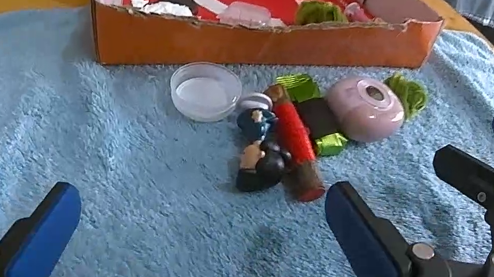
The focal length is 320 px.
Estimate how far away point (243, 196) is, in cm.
14.2
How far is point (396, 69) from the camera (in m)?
0.23
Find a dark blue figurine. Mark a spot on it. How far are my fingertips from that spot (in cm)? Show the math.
Where the fingertips would meet: at (201, 178), depth ~ 13.1 cm
Dark blue figurine: at (254, 124), depth ~ 15.8 cm
Forward = object depth - fingertip depth = 15.8 - 13.1 = 2.7 cm
Right of the fingertips ~ 2.6 cm
Down from the fingertips ~ -2.1 cm
Straight-line distance = sqrt(forward**2 + right**2 + down**2) = sqrt(2.7**2 + 2.6**2 + (-2.1)**2) = 4.3 cm
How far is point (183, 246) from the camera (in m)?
0.12
